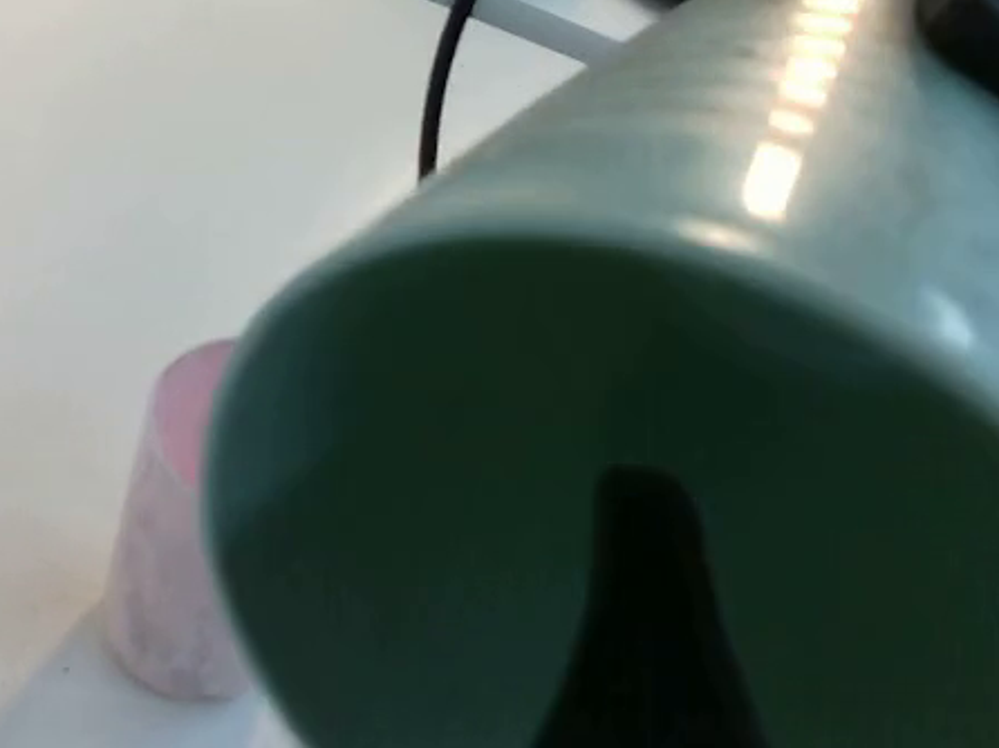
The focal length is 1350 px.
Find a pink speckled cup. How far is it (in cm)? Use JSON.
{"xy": [166, 625], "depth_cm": 41.8}
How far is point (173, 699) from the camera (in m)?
0.430
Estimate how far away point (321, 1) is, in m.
0.912
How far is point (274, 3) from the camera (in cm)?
88.5
